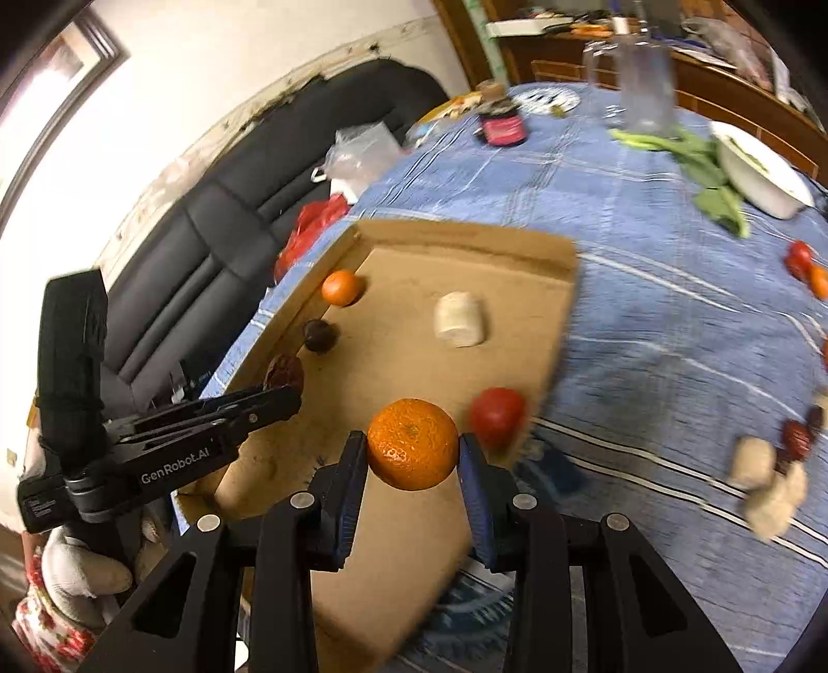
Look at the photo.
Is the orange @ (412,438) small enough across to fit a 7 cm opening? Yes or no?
Yes.
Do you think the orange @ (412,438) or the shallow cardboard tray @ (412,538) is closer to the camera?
The nearer one is the orange.
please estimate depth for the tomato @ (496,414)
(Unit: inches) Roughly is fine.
Roughly 6 in.
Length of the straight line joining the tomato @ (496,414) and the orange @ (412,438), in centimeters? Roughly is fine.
6 cm or so.
